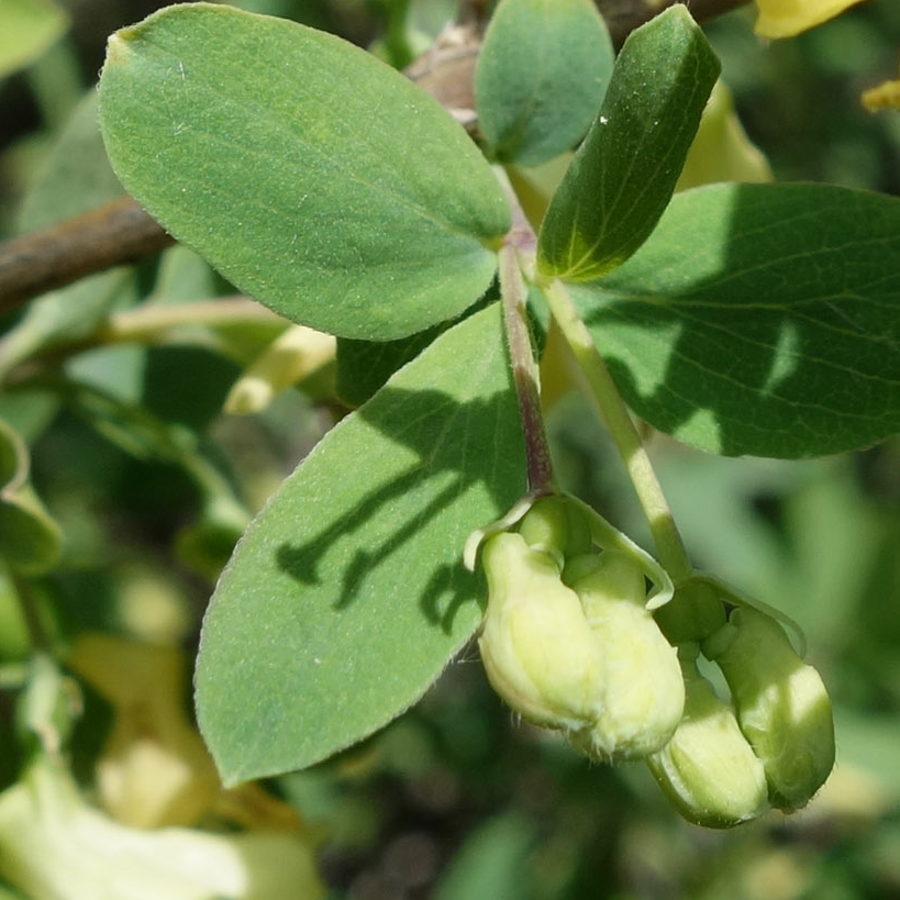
The oval green leaf @ <362, 564> lies at roughly 13.6 cm from the camera.
Going straight from the brown branch @ <25, 270> to the oval green leaf @ <362, 564> covers 4.5 cm.
Measured from the camera, the brown branch @ <25, 270> is 17.0 cm away.
